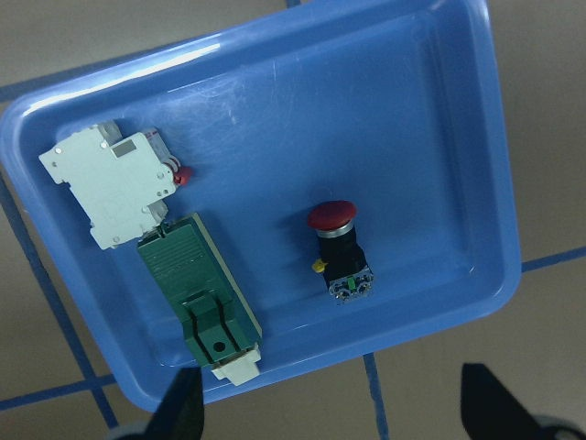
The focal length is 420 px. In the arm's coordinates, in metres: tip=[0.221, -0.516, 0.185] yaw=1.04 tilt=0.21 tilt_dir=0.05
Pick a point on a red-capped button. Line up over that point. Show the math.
Red-capped button: pixel (339, 250)
Going straight down, the gripper lands at: (285, 228)
Error right in the image ~ 0.038 m
Error up in the image ~ -0.009 m
Image right, in the arm's axes = (cos(yaw), sin(yaw)) = (cos(1.04), sin(1.04)) = (0.506, 0.862)
Image up, in the arm's axes = (-sin(yaw), cos(yaw)) = (-0.862, 0.506)
Move = error right * image right + error up * image up = 0.038 * (0.506, 0.862) + (-0.009) * (-0.862, 0.506) = (0.027, 0.028) m
Target = tip + move = (0.221, -0.516) + (0.027, 0.028) = (0.248, -0.488) m
Length of the move = sqrt(0.027**2 + 0.028**2) = 0.039 m
Lined up already (within 0.02 m)? 0.039 >= 0.02, so no
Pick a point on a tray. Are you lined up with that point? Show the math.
Tray: pixel (385, 102)
Going straight down, the gripper lands at: (285, 228)
Error right in the image ~ 0.078 m
Error up in the image ~ 0.096 m
Image right, in the arm's axes = (cos(yaw), sin(yaw)) = (cos(1.04), sin(1.04)) = (0.506, 0.862)
Image up, in the arm's axes = (-sin(yaw), cos(yaw)) = (-0.862, 0.506)
Move = error right * image right + error up * image up = 0.078 * (0.506, 0.862) + 0.096 * (-0.862, 0.506) = (-0.043, 0.116) m
Target = tip + move = (0.221, -0.516) + (-0.043, 0.116) = (0.178, -0.400) m
Length of the move = sqrt((-0.043)**2 + 0.116**2) = 0.124 m
Lined up (within 0.02 m)? 0.124 >= 0.02, so no
